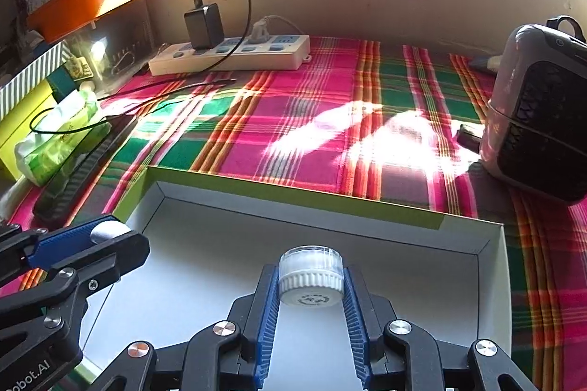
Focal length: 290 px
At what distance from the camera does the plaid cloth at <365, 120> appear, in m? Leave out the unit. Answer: 0.259
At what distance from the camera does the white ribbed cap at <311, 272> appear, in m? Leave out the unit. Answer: 0.106
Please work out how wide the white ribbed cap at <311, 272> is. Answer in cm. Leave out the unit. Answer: 2.5
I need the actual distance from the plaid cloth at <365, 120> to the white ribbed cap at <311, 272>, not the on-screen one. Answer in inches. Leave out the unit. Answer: 7.5
